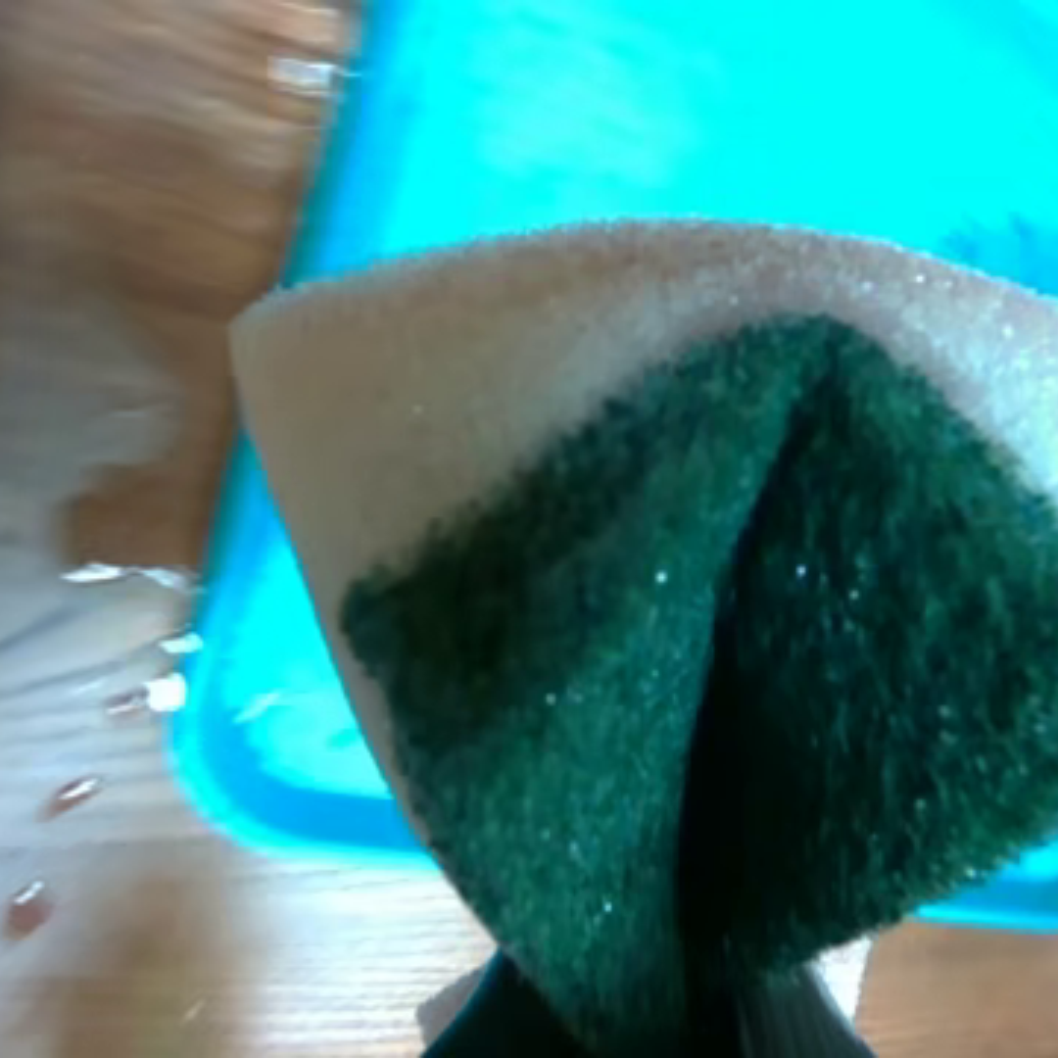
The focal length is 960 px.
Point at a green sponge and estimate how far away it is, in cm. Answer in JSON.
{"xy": [777, 671], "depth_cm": 6.6}
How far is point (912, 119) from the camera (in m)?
0.270
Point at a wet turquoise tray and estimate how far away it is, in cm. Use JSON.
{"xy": [959, 130], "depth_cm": 27.6}
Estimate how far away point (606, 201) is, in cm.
25.1
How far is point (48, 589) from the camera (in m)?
0.243
